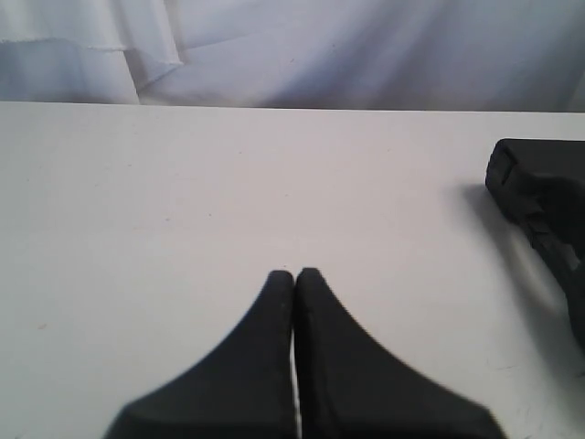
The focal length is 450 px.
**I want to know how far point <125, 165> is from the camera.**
Approximately 21 inches.

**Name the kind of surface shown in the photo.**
A plain white tabletop

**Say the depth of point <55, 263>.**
Its depth is about 16 inches.

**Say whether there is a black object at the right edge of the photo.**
Yes, there is.

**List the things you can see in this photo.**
A pale tabletop, a black object at the right edge, dark gripper fingers at the bottom, and a whitish sheet-like backdrop.

